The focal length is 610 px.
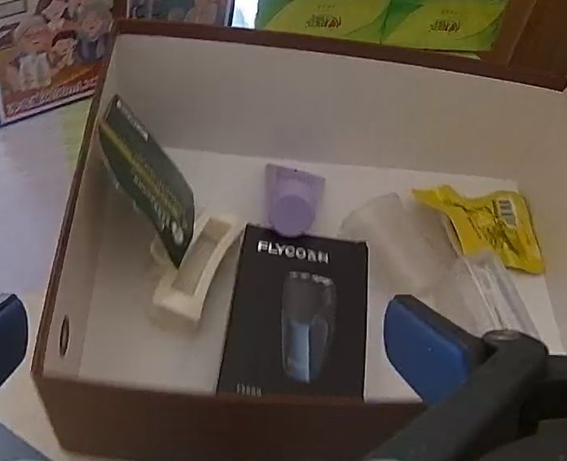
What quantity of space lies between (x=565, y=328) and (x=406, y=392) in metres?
0.141

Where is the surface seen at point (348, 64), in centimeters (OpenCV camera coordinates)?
(4.6, -11.3, 40.5)

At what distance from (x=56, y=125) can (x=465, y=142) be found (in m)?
0.330

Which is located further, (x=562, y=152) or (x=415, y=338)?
(x=562, y=152)

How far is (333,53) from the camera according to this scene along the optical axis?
397 mm

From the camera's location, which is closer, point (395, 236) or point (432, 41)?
point (395, 236)

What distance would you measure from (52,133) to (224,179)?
14.3cm

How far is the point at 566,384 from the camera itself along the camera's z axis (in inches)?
3.69

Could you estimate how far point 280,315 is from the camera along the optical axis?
0.343m

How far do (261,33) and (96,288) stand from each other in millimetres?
199

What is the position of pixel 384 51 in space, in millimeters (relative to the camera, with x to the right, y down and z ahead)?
(71, -121, 400)

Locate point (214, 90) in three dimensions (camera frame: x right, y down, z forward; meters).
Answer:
(-0.048, -0.098, 0.416)

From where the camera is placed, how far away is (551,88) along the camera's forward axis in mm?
426

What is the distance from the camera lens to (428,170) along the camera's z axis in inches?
19.57

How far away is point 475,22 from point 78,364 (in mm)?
496

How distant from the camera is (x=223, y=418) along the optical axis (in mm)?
248

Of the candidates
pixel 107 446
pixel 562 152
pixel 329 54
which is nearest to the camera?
pixel 107 446

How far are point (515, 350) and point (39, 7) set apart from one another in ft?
1.292

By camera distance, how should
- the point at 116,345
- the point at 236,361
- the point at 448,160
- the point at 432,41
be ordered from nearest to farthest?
the point at 236,361, the point at 116,345, the point at 448,160, the point at 432,41

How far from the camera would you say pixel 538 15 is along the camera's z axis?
0.852 meters

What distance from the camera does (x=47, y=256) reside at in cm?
38.7

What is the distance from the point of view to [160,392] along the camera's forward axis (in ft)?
0.742

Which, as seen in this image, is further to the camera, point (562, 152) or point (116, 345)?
point (562, 152)
